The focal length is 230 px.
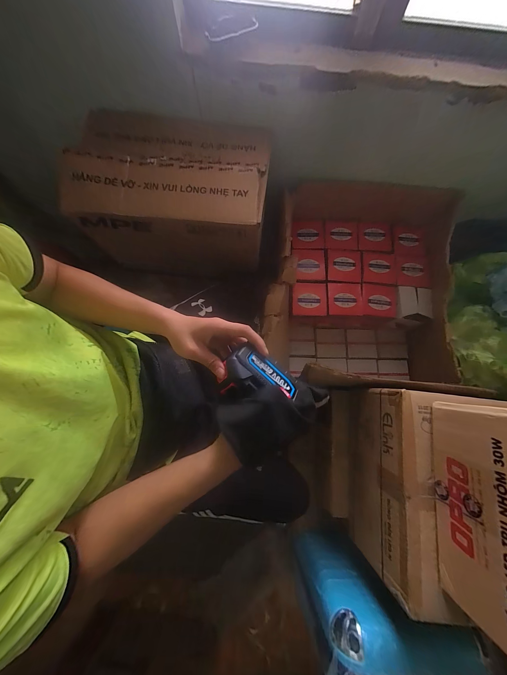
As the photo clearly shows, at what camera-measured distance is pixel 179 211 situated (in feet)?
1.814

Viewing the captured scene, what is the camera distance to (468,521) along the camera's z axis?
1.238 ft

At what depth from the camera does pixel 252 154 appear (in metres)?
0.580

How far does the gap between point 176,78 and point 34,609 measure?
100.4 centimetres

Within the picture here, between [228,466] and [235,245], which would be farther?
[235,245]

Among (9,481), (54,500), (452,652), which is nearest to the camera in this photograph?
(9,481)

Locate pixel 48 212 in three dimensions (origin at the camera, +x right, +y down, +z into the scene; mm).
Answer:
(-835, -509, 951)

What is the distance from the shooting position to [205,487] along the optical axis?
0.277 m

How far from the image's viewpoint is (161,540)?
1.087 meters

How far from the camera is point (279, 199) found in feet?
2.331

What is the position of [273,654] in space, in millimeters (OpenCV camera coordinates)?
(71, 1142, 839)

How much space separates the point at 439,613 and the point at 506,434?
1.134 feet

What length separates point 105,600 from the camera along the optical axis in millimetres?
915

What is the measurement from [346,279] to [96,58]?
950mm

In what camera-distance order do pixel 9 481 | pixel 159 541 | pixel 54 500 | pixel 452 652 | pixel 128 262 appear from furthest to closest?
pixel 159 541, pixel 128 262, pixel 452 652, pixel 54 500, pixel 9 481

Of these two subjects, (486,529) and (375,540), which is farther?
(375,540)

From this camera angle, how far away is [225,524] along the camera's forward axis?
113.0 cm

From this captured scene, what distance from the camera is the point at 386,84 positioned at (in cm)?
51.1

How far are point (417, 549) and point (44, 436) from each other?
24.11 inches

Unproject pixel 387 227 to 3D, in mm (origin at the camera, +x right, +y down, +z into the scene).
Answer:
(503, -413, 874)

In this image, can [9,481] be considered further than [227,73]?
No

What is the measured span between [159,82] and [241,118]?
248 millimetres

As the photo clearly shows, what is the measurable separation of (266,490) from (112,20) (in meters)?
1.163
